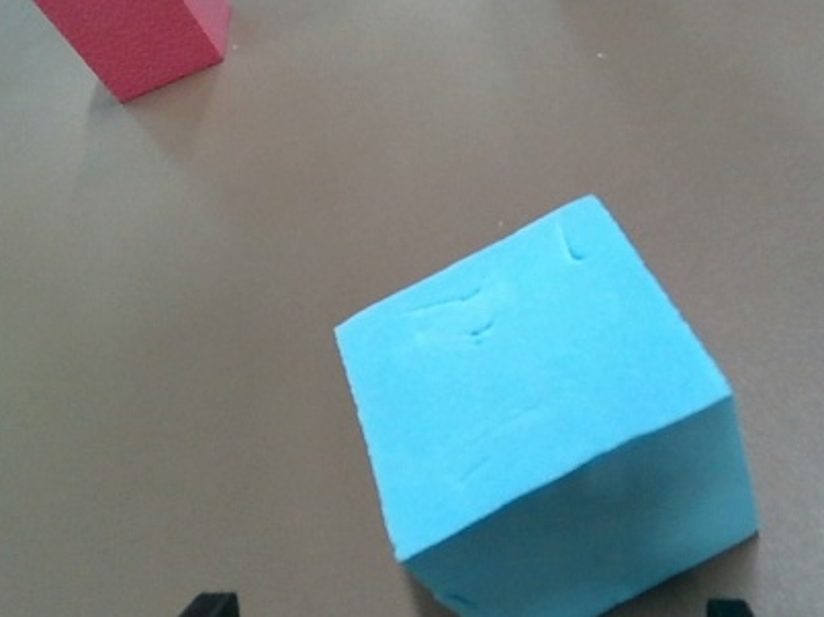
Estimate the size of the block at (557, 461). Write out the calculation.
Physical span ≈ 8.1 cm
Opposite edges: (454, 265), (629, 598)
Apparent span = √((629 - 454)² + (598 - 265)²) = 376 px
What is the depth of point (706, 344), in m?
0.210
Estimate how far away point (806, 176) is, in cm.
23.4
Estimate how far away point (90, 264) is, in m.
0.318
